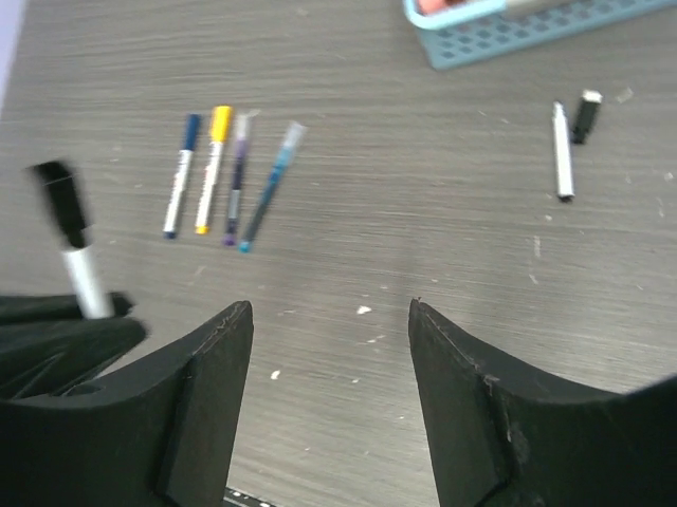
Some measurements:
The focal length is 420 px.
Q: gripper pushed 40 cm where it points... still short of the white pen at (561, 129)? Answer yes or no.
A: No.
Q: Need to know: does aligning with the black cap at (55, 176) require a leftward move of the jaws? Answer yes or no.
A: Yes.
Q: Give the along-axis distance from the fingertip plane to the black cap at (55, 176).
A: About 3.0 cm.
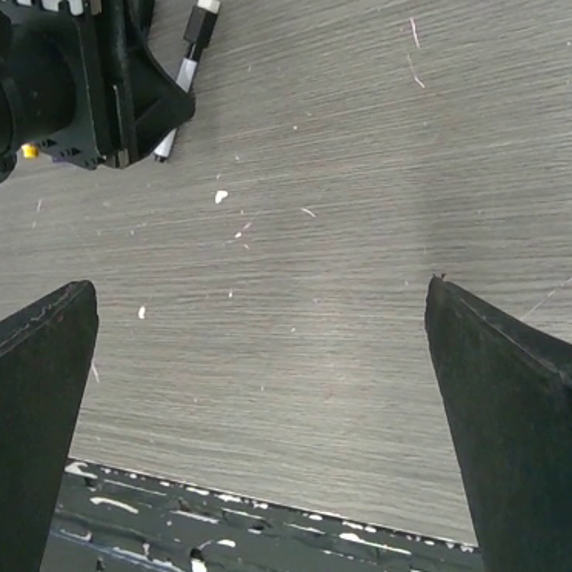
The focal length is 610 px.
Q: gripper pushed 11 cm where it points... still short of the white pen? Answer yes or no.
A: Yes.
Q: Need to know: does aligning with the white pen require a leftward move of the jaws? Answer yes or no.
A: Yes.
